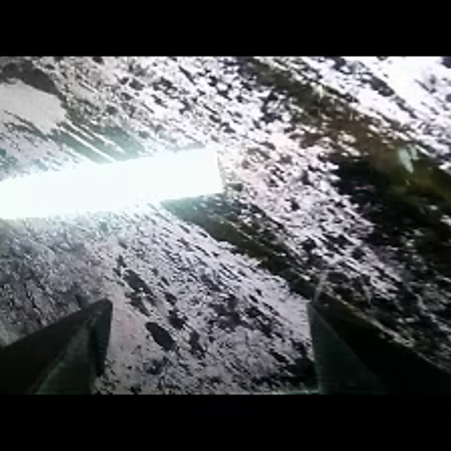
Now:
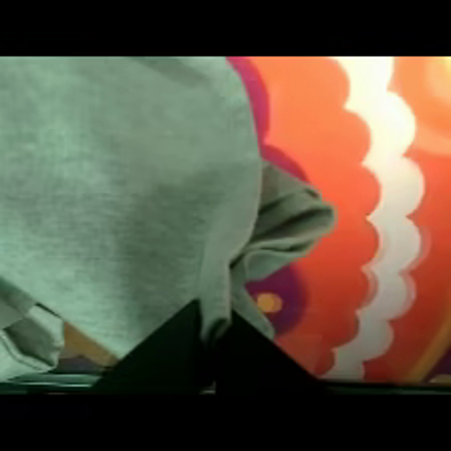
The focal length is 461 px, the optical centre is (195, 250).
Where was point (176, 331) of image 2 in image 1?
on the gripper
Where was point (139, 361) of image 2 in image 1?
on the gripper
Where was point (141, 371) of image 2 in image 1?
on the gripper
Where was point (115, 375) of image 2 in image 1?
on the gripper
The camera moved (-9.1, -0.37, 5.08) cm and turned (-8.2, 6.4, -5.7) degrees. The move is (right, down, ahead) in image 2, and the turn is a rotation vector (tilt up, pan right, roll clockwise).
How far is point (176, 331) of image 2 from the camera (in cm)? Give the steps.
In image 1: it moves with the camera, so can't triangulate
Estimated depth ~ 13.4 cm
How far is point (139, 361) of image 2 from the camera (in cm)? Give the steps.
In image 1: it moves with the camera, so can't triangulate
Estimated depth ~ 11.3 cm
